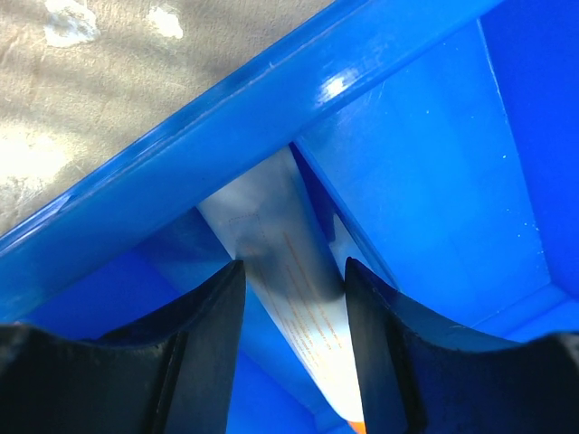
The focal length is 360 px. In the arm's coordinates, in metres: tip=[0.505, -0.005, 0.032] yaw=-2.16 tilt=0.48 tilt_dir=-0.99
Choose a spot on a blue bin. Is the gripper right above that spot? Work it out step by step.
Blue bin: pixel (425, 113)
Spot straight below the gripper: (293, 265)
Gap right in the image ≈ 0.057 m
Gap up in the image ≈ 0.059 m
Image right, in the arm's axes = (cos(yaw), sin(yaw)) = (cos(-2.16), sin(-2.16)) = (-0.556, -0.831)
Image up, in the arm's axes = (-sin(yaw), cos(yaw)) = (0.831, -0.556)
Move = gap right × image right + gap up × image up = 0.057 × (-0.556, -0.831) + 0.059 × (0.831, -0.556) = (0.017, -0.080) m
Goal = tip + move = (0.505, -0.005) + (0.017, -0.080) = (0.522, -0.085) m
Distance to move = √(0.017² + (-0.080)²) = 0.082 m
Lined up (within 0.02 m)? 0.082 ≥ 0.02, so no
